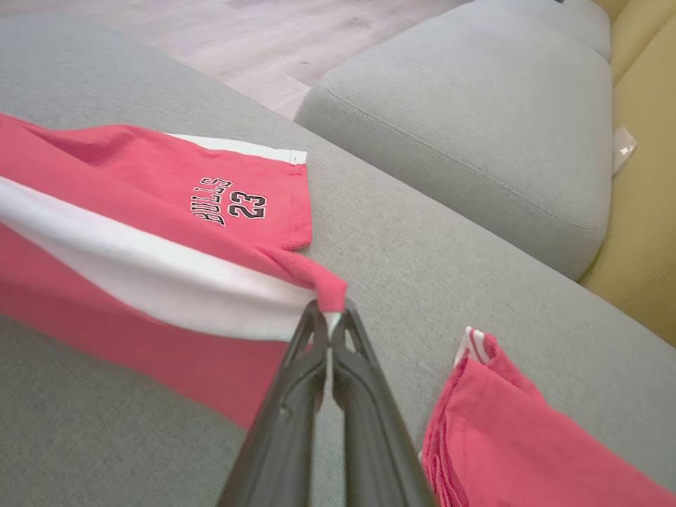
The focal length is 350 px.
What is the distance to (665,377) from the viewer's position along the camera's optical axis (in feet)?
1.093

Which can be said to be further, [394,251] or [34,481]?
[394,251]

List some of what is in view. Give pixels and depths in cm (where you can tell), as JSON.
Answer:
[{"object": "garment", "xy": [87, 233], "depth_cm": 10.7}, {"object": "striped leg", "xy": [330, 299]}]

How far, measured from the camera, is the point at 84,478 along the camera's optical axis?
0.561 ft

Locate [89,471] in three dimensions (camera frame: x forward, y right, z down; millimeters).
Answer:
(173, -137, 119)

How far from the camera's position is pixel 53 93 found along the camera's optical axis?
35.9cm

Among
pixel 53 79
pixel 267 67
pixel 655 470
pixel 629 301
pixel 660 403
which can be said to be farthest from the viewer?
pixel 267 67

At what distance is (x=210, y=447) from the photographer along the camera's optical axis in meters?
0.191

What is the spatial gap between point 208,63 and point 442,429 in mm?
1394

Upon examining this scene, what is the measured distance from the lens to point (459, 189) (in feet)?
1.843

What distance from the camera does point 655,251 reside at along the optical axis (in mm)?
464

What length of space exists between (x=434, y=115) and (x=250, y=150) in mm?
357

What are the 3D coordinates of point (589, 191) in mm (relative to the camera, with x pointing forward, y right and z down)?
(579, 408, -101)

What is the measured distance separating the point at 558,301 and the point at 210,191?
35.5 centimetres

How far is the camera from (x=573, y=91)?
32.51 inches

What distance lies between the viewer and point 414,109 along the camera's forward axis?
0.593m

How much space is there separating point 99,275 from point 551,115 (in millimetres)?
805

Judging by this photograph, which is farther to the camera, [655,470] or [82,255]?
[655,470]
